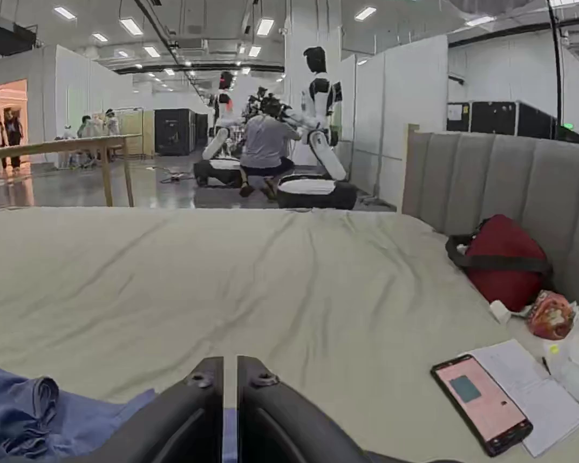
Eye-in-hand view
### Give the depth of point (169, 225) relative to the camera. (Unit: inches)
Approximately 35.7 inches

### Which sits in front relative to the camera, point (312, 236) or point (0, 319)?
Point (0, 319)

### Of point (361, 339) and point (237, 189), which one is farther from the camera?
Point (237, 189)

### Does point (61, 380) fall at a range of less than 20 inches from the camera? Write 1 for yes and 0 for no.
1

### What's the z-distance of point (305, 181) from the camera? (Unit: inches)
Approximately 105.2 inches

